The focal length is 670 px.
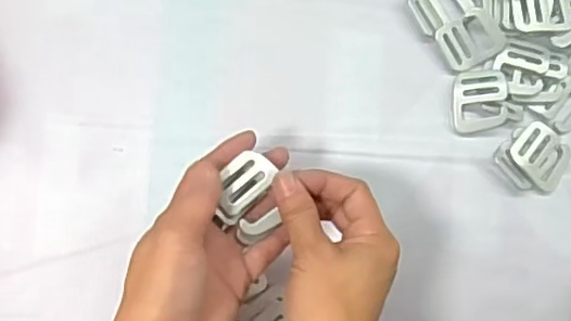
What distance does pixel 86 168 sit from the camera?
455 millimetres

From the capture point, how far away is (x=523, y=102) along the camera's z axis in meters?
0.500

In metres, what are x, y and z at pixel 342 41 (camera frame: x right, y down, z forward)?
(0.042, -0.087, 0.491)

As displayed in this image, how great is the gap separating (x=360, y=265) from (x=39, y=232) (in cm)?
22.8

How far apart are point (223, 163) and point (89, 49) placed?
0.473ft

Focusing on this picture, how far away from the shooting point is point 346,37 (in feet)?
1.613

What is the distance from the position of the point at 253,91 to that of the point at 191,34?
6.0 centimetres

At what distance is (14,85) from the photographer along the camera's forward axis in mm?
454

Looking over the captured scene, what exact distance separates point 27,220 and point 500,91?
34.7 cm

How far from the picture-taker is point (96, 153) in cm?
45.8

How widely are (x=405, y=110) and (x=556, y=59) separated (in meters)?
0.123

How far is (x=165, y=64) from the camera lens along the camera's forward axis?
1.555ft

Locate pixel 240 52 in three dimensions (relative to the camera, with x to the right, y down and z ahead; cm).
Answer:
(-3.2, -7.7, 48.1)

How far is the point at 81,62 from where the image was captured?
0.462 meters

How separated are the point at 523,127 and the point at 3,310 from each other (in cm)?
39.1

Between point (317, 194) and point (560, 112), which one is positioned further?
point (560, 112)

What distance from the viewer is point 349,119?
0.487m

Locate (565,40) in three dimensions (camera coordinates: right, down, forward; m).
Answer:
(0.212, -0.091, 0.503)

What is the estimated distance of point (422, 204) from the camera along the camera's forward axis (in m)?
0.485

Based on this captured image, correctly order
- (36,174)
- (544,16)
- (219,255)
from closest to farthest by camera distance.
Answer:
(219,255) → (36,174) → (544,16)

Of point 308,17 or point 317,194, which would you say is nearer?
point 317,194

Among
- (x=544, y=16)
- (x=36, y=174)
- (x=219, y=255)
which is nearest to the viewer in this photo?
(x=219, y=255)

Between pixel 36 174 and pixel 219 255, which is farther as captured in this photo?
pixel 36 174
